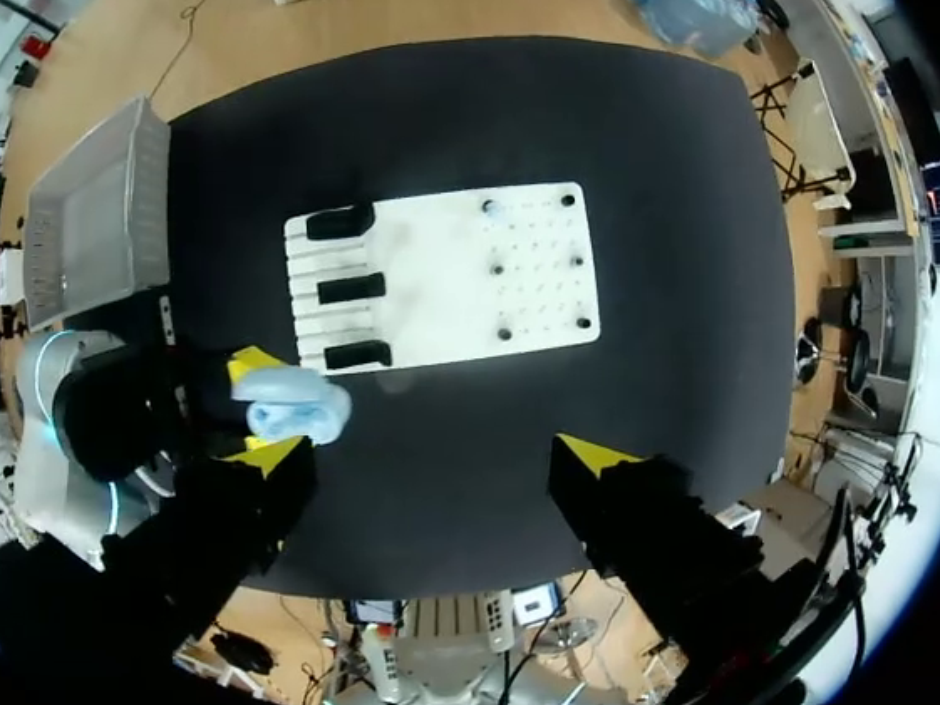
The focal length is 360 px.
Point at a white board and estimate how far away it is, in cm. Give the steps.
Position in the image: (488, 268)
Edge pixels: (431, 194), (452, 360)
Size in pixels = √((452 − 431)² + (360 − 194)²) = 167 px
True size ≈ 15.7 cm
Distance from the camera = focal length × true size / size in pixels = 360 × 15.7 / 167 = 33.8 cm
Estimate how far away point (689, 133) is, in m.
0.32
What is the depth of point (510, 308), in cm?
32.8
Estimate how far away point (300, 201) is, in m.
0.32
